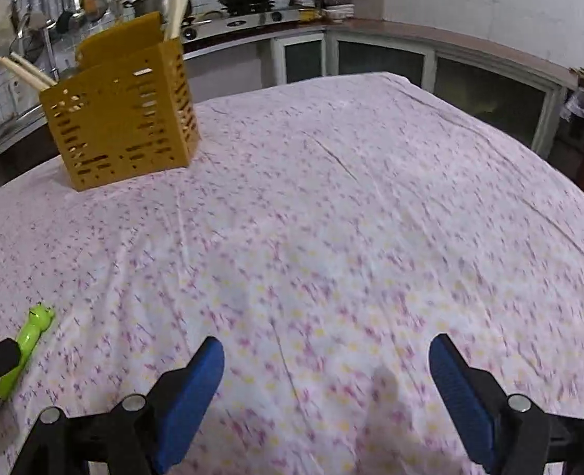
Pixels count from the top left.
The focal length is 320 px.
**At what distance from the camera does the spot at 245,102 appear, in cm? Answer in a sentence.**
The distance from the camera to the spot at 245,102 is 43.7cm.

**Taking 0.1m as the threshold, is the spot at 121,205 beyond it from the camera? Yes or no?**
Yes.

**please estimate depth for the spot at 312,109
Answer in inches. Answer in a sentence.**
The depth of the spot at 312,109 is 15.3in.

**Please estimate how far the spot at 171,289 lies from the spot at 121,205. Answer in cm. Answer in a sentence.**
Measured point to point, the spot at 171,289 and the spot at 121,205 are 13.7cm apart.

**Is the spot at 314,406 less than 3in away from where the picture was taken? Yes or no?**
No.

